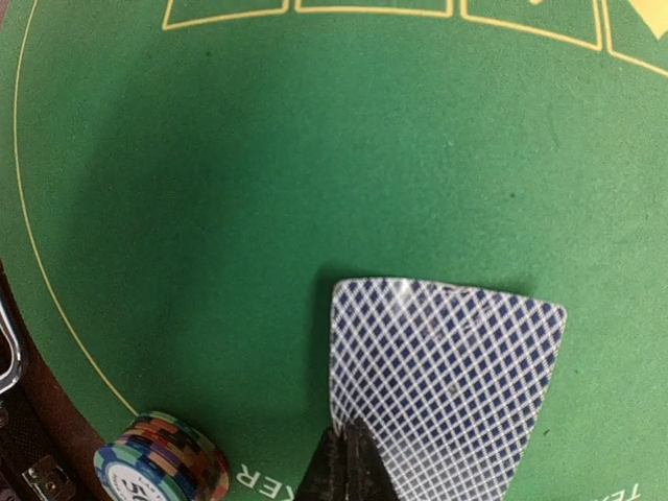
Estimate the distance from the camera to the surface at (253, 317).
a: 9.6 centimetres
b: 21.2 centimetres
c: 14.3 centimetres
a
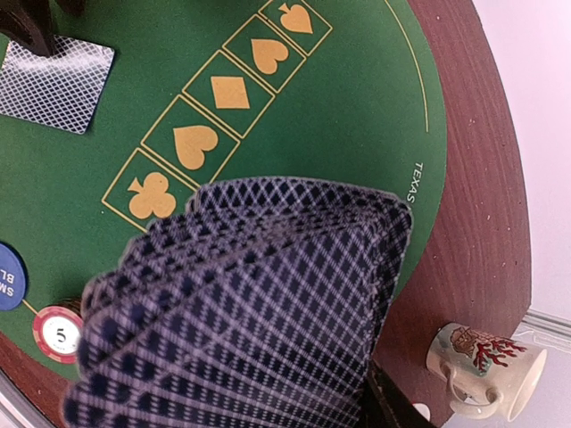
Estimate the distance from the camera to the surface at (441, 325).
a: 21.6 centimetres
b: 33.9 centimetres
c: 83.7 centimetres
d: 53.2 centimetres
b
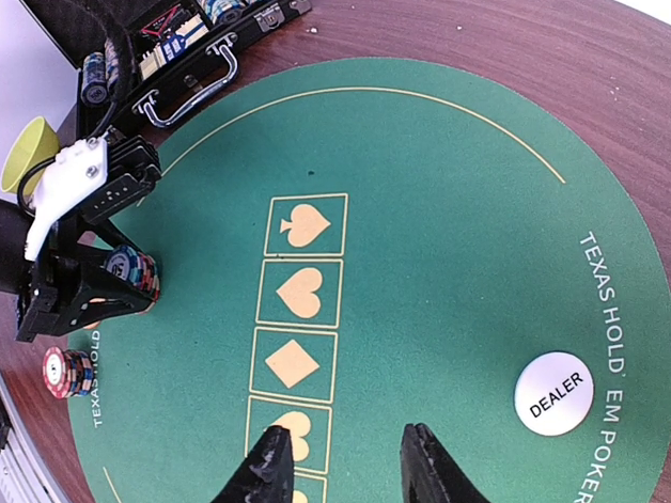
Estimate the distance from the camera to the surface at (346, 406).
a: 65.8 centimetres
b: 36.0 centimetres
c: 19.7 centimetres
c
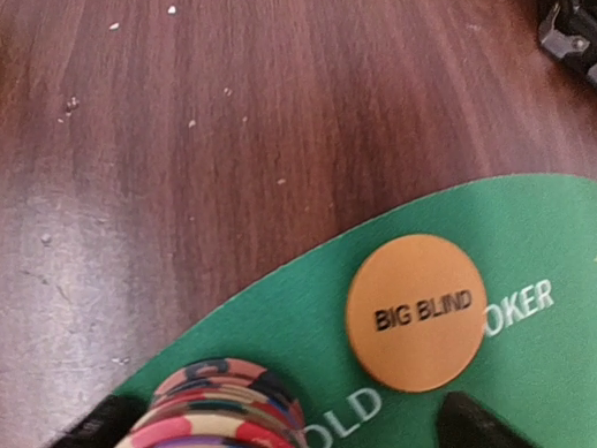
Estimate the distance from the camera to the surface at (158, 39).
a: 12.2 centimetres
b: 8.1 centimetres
a
